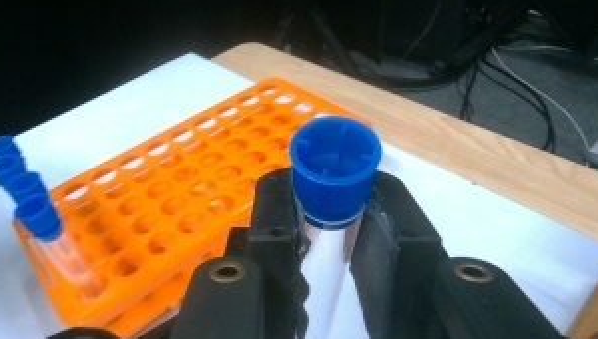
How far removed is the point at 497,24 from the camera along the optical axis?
1.712 m

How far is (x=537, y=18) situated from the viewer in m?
1.945

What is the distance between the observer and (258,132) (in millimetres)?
340

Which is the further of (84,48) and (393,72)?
(393,72)

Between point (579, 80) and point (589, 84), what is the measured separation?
1.37 inches

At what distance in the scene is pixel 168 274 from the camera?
0.251 metres

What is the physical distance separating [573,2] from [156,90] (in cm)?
153.6

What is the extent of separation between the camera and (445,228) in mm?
309

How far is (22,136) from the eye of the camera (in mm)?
454

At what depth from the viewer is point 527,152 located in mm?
394

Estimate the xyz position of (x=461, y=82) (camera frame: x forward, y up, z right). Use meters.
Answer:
(1.654, 0.324, 0.606)

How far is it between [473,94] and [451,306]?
5.455 feet

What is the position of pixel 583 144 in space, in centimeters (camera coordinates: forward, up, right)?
(132.9, 7.4, 85.1)

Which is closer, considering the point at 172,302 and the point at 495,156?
the point at 172,302

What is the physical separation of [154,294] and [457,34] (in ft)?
4.987

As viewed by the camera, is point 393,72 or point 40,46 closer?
point 40,46

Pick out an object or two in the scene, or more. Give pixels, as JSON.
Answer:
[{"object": "clear test tube", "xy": [323, 274]}]

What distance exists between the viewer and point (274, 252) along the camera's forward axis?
0.071 meters
